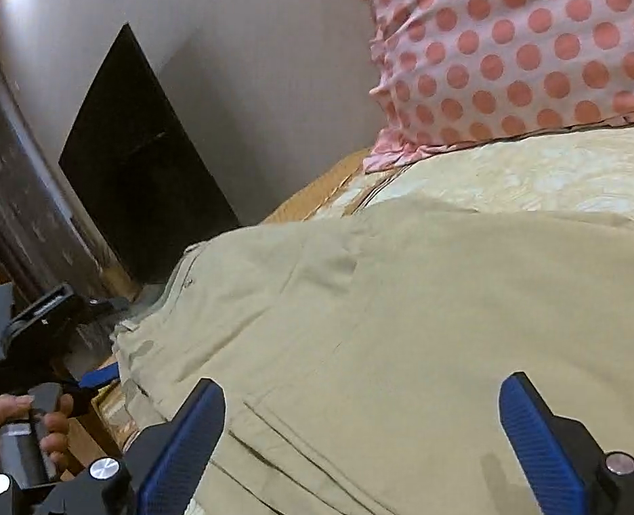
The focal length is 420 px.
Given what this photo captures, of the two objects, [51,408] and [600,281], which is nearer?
[600,281]

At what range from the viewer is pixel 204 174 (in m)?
0.871

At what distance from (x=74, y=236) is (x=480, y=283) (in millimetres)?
2974

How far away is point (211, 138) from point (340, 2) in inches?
22.49

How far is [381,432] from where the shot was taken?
0.183 m

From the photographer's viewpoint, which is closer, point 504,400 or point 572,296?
point 504,400

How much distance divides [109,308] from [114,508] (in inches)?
13.03

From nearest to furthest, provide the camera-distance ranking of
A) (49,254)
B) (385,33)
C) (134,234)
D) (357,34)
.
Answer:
(385,33)
(357,34)
(134,234)
(49,254)

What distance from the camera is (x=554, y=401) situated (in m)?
0.143

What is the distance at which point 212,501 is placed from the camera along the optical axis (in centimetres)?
19.4

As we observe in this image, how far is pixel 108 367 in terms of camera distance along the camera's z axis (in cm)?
40.1

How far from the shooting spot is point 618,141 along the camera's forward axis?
0.289m

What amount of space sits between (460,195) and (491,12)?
0.719 feet

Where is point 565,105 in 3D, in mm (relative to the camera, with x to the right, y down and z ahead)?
(246, -157, 348)

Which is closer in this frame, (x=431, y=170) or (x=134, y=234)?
(x=431, y=170)

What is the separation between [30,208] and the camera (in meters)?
2.450

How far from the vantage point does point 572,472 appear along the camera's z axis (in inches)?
2.49

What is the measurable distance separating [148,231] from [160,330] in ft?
3.249

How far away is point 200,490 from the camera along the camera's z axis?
204 millimetres

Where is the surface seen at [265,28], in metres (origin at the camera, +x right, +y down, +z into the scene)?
(-0.113, -0.455, 0.743)

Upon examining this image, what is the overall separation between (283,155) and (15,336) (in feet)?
2.448

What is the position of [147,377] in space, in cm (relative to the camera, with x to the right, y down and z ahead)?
(-15.1, 10.3, 33.5)

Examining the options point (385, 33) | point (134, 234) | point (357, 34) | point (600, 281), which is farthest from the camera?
point (134, 234)
